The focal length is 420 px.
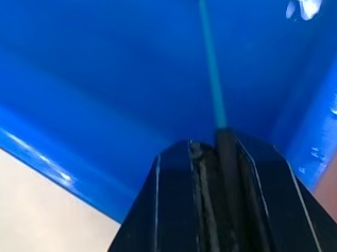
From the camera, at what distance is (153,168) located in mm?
75

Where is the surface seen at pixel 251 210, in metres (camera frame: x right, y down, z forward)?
(0.013, 0.013, 0.066)

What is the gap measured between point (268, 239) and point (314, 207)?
0.010 metres

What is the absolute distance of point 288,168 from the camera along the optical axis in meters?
0.071

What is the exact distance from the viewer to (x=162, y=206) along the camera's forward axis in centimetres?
6.5

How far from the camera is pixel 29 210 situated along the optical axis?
0.196m

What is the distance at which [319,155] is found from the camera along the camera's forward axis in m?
0.094

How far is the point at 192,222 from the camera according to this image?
0.204ft

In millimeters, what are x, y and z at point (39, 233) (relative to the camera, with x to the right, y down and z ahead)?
(-59, 50, 196)

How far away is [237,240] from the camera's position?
0.210ft

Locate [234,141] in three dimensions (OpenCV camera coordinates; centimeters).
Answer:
(1.3, 0.3, 8.3)

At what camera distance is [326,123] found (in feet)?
0.303

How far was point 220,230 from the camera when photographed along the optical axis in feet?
0.211
